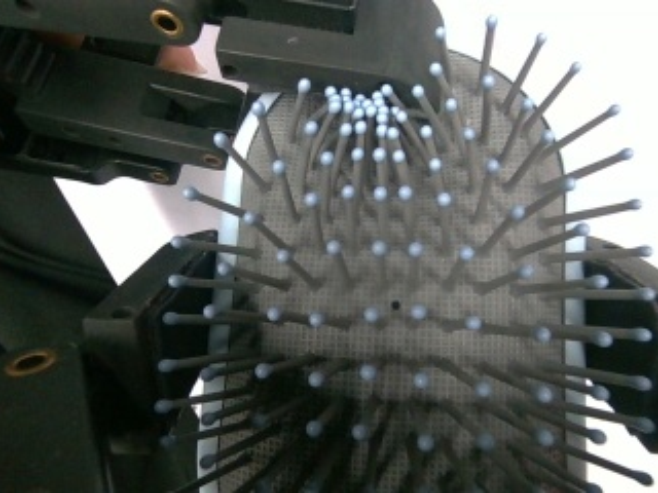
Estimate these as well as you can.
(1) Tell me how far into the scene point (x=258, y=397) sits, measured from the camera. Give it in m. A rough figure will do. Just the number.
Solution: 0.08
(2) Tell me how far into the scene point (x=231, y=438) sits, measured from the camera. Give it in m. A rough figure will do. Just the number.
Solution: 0.08
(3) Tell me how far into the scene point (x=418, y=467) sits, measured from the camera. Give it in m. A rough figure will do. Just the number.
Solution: 0.08
